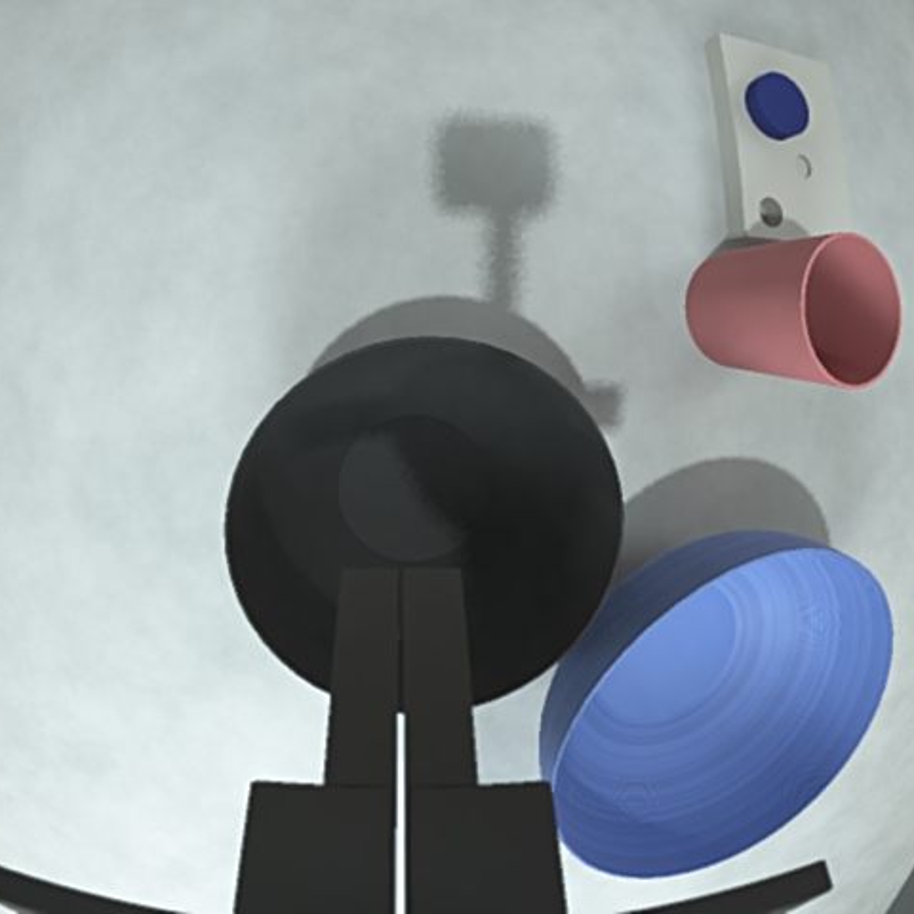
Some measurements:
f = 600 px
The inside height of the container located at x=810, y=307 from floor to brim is 9.5cm.
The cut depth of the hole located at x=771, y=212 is 1.5cm.
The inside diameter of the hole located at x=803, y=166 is 1.3cm.
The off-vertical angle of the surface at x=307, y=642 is 8 degrees.
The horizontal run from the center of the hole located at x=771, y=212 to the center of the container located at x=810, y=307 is 5.7cm.
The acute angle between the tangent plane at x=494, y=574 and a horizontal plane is 49 degrees.
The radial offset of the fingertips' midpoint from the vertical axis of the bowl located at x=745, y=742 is 21.2cm.
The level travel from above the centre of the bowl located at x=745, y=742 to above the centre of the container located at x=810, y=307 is 20.2cm.
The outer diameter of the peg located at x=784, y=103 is 3.8cm.
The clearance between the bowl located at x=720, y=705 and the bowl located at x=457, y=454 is 1.0cm.
